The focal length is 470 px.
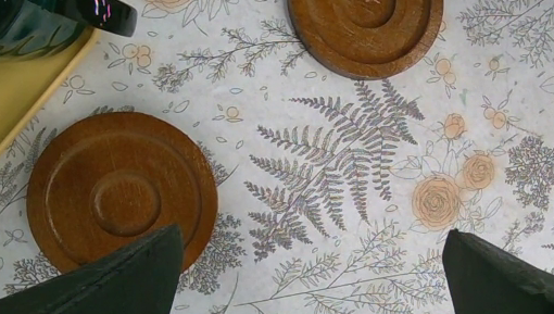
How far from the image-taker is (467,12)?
13.38 inches

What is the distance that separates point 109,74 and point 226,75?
0.071 metres

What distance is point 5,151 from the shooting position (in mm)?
290

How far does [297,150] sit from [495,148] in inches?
6.08

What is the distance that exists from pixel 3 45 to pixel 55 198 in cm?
10.4

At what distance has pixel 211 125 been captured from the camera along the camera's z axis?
0.309 m

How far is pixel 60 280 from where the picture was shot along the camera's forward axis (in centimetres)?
10.0

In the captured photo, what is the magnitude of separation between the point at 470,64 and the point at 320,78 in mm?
116

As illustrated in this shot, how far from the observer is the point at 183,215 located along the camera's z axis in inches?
11.72

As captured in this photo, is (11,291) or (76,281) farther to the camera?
(11,291)

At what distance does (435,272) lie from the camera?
333mm

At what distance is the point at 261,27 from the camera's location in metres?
0.316

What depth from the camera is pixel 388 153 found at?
328 millimetres

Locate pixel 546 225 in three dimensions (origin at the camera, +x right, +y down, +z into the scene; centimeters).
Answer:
(21.5, 5.4, 34.9)

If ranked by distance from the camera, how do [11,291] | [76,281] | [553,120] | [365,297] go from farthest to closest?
1. [553,120]
2. [365,297]
3. [11,291]
4. [76,281]

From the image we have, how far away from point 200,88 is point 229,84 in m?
0.019

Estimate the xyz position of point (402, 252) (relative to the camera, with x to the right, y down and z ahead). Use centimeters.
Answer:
(9.1, 6.9, 32.9)

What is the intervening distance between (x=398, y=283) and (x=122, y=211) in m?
0.194

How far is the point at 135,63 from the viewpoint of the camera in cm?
30.3

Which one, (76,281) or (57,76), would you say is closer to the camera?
(76,281)

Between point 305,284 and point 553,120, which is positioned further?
point 553,120

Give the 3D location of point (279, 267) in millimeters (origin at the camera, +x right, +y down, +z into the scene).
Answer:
(2, 75, 315)

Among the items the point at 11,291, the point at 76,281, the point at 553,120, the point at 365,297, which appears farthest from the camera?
the point at 553,120
